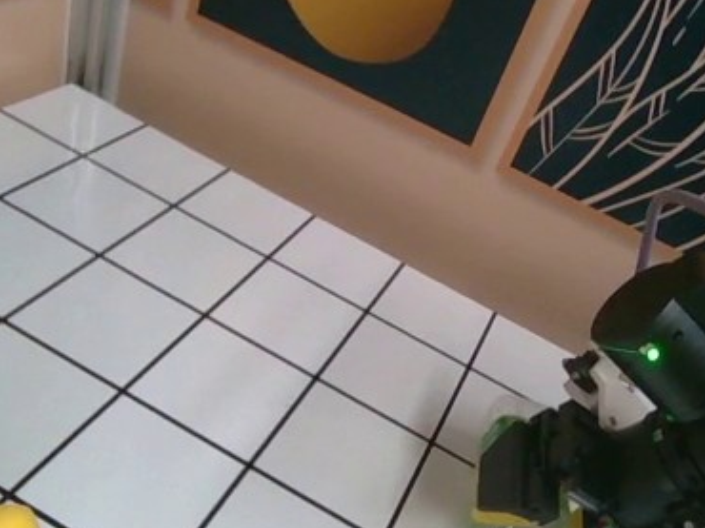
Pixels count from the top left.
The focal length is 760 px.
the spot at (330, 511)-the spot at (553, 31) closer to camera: the spot at (330, 511)
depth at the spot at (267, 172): 81.7 cm
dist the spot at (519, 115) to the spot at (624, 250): 16.4 cm
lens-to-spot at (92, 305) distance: 56.8 cm
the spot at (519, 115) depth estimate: 68.8 cm
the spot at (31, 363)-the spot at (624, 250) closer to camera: the spot at (31, 363)
